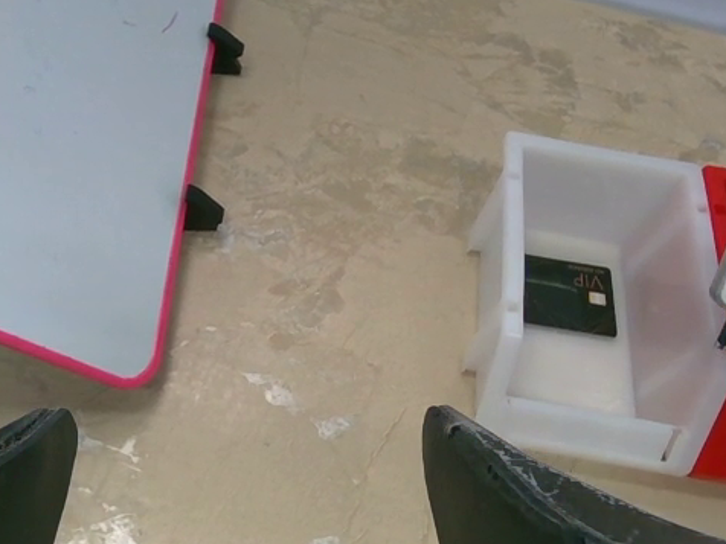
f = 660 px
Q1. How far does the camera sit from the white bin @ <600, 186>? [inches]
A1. Estimated at 17.3 inches.

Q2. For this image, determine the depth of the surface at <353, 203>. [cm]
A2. I'd estimate 46.8 centimetres.

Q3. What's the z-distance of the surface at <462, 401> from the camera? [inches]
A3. 15.9 inches from the camera.

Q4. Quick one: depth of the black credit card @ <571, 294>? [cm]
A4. Looks like 45.4 centimetres.

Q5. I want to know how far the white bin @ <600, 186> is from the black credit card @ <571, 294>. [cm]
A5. 7.1 centimetres or so.

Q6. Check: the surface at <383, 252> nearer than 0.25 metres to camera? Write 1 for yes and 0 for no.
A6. 0

